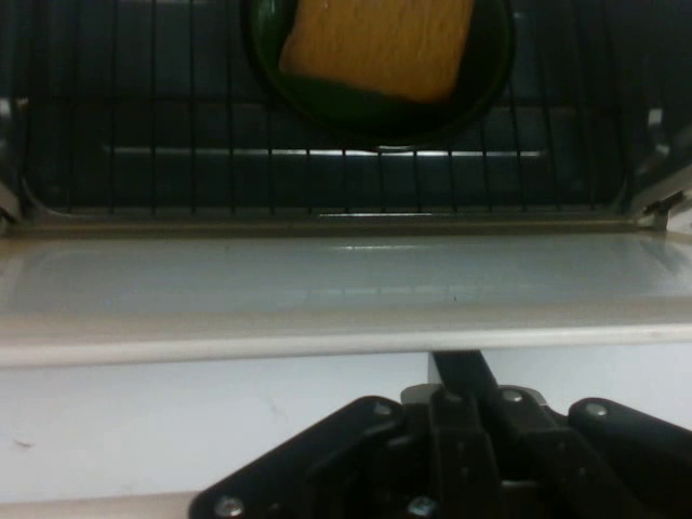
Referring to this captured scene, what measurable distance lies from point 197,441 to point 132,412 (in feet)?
0.14

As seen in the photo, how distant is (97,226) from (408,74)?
209mm

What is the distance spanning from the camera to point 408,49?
1.246 ft

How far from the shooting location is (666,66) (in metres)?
0.39

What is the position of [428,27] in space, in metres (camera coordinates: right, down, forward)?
(0.047, -0.133, 0.377)

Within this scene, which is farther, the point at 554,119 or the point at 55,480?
the point at 554,119

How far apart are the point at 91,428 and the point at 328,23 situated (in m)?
0.28

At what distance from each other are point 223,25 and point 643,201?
30.0 centimetres

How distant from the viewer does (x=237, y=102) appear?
0.44m

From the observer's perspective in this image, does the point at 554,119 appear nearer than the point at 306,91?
No

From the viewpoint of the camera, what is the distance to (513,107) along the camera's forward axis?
0.46 meters

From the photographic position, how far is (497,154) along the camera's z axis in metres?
0.45

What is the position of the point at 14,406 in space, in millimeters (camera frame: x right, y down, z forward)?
(-201, 89, 399)

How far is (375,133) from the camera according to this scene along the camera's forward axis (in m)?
0.41

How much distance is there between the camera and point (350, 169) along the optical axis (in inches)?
17.38

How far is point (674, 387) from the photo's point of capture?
458mm

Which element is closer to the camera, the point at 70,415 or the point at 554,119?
the point at 70,415

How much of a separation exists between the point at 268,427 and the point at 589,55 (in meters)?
0.34

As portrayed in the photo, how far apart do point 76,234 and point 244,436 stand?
0.16 meters

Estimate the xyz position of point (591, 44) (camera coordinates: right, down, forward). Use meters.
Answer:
(0.170, -0.149, 0.459)

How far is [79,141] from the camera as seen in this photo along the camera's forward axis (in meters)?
0.41
